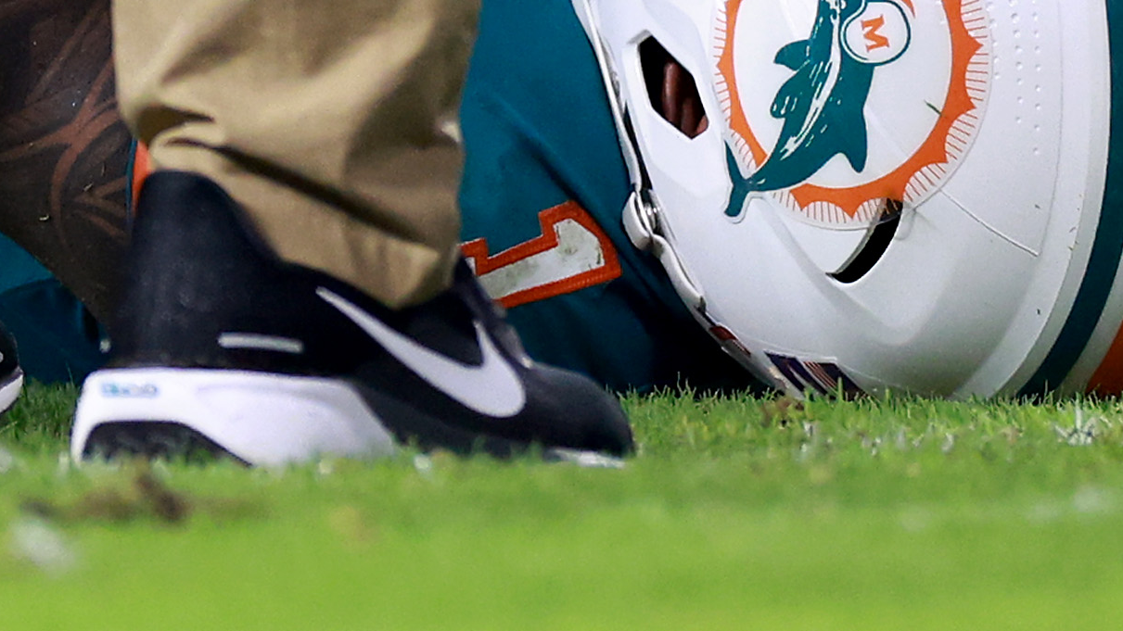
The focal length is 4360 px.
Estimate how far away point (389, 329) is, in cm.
146.6
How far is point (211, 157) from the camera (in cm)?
146.2
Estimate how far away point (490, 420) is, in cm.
147.6
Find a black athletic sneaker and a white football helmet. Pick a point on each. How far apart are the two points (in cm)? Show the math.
Black athletic sneaker: at (312, 356), depth: about 145.0 cm
White football helmet: at (951, 19), depth: about 167.5 cm
Offset across the image: about 27.9 cm
Depth offset = 167.5 - 145.0 = 22.5 cm
Straight-line distance = sqrt(offset across the image^2 + depth offset^2) = sqrt(27.9^2 + 22.5^2) = 35.8 cm
